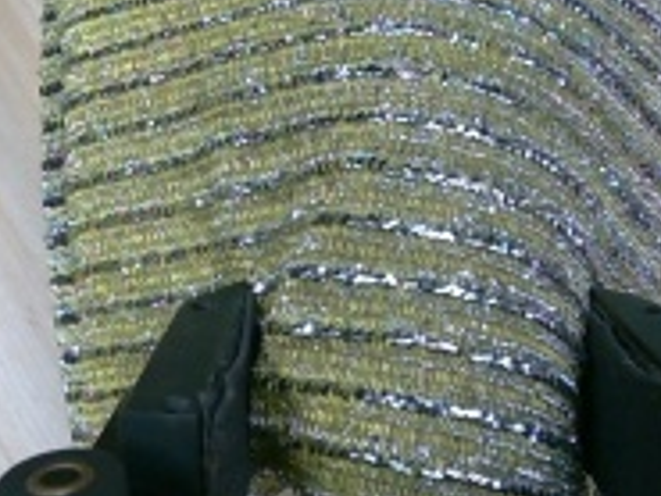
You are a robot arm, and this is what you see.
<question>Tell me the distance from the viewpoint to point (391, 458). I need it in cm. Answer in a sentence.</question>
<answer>Point (391, 458) appears at a camera distance of 8.3 centimeters.</answer>
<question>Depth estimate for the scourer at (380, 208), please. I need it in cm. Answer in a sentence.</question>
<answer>Looking through the camera, the scourer at (380, 208) is about 9.1 centimeters away.</answer>
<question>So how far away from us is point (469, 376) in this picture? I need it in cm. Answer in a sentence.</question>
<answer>Seen from the camera, point (469, 376) lies at a depth of 8.4 centimeters.</answer>
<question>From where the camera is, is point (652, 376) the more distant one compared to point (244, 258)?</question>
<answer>No</answer>
